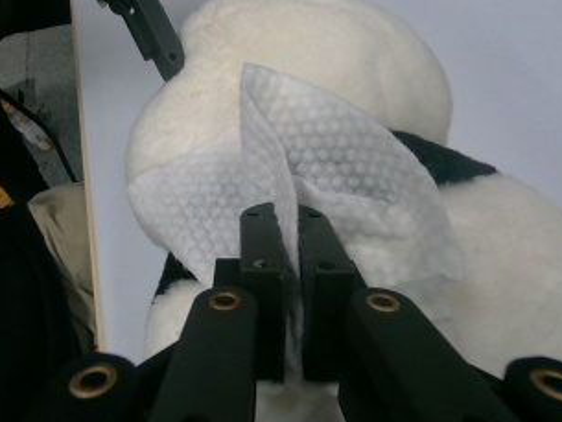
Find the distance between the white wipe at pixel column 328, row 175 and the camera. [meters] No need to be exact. I'd say 0.11 metres.
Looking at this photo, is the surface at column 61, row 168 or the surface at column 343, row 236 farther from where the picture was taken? Farther: the surface at column 61, row 168
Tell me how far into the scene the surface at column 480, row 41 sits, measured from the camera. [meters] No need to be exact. 0.28 metres, roughly.
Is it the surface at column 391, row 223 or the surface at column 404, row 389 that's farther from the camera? The surface at column 391, row 223 is farther.
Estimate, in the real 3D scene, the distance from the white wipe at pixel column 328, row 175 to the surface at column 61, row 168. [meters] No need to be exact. Approximately 1.23 metres.
